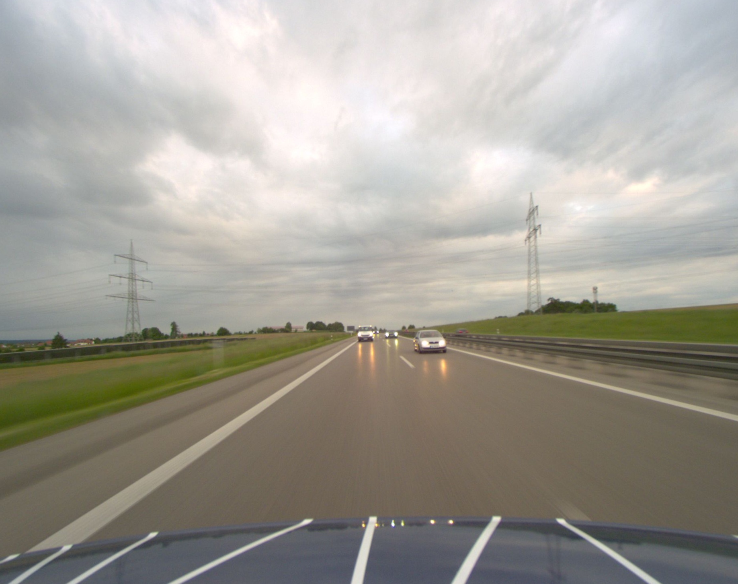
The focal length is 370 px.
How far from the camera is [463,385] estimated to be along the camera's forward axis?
9.90 meters

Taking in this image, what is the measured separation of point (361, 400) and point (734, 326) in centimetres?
3600

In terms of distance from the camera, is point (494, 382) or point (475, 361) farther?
point (475, 361)

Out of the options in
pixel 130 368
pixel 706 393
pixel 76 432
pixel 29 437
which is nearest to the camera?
pixel 29 437

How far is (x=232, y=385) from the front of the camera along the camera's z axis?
1182 centimetres

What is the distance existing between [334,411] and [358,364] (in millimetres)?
10213

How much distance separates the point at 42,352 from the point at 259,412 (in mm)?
81529

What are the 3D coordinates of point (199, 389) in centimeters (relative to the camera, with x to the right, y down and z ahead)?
(-517, 299, 1095)

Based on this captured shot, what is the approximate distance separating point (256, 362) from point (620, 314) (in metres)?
51.7

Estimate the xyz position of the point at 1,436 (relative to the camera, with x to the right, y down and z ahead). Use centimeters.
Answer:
(-730, 289, 710)

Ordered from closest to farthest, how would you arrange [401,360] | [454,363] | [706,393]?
[706,393] < [454,363] < [401,360]

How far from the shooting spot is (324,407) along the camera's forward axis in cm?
773

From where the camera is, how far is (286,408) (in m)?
7.96

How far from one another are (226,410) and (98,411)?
11.6 ft

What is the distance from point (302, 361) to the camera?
19.9m

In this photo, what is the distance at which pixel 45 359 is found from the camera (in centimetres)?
5864

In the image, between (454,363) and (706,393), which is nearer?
(706,393)

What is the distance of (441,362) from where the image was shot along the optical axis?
16642mm

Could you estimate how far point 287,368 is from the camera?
54.6 feet

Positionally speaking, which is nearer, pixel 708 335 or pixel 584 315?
pixel 708 335

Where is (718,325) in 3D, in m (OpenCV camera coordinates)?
(29.63, 2.88, 30.42)

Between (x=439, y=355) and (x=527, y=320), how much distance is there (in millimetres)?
57393

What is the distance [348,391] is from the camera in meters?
9.69
